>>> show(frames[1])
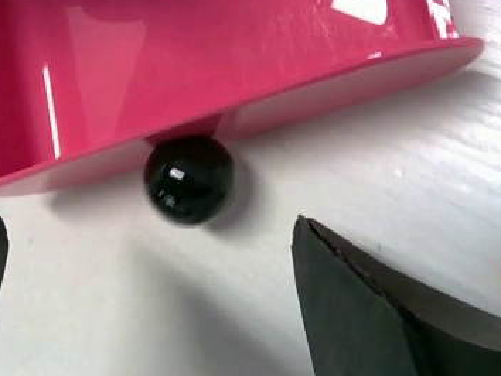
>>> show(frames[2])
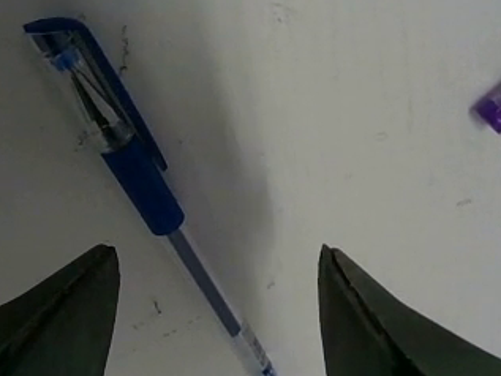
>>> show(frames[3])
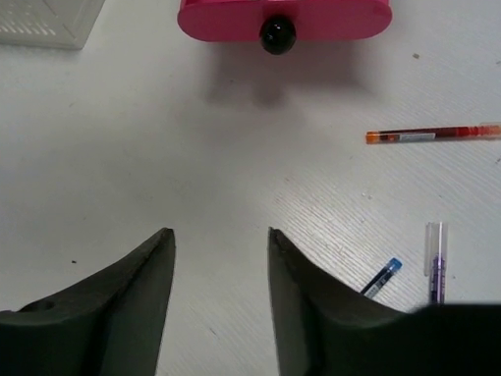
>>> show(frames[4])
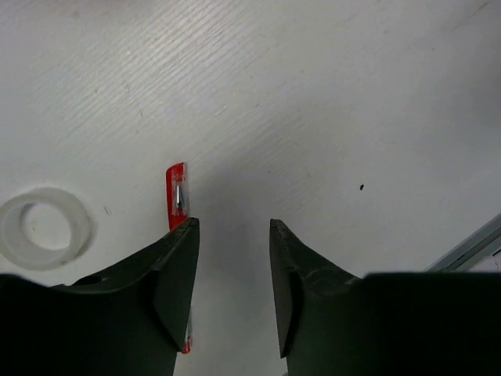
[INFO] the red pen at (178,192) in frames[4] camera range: 210 mm.
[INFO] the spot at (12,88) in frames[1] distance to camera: 220 mm.
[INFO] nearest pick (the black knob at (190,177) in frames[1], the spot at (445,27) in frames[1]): The spot at (445,27) in frames[1].
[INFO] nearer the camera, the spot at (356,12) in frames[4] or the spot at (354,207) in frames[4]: The spot at (356,12) in frames[4].
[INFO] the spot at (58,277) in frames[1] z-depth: 237 mm.
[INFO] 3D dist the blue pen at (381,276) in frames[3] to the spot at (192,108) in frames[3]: 249 mm.
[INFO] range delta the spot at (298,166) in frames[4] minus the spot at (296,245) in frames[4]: 118 mm.
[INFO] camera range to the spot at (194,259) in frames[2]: 190 mm.
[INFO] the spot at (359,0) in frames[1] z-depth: 175 mm.
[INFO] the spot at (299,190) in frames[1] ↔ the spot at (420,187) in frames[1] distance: 38 mm.
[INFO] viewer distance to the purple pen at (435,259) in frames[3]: 313 mm.
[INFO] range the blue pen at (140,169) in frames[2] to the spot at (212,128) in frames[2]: 22 mm.
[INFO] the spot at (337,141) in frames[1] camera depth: 184 mm.
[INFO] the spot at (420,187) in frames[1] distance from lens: 172 mm.
